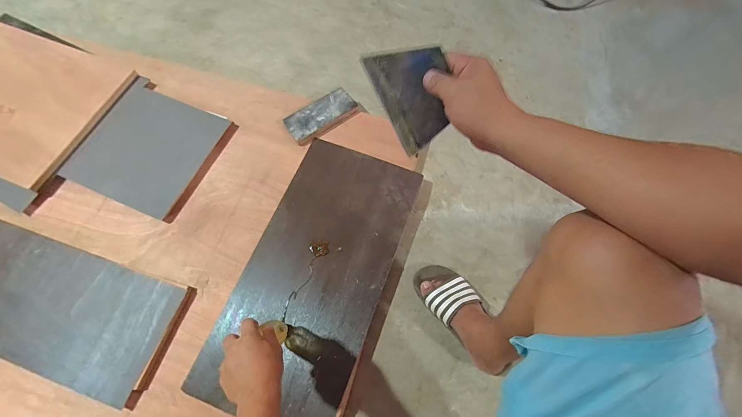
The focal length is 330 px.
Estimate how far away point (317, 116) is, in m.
0.886
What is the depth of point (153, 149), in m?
0.842
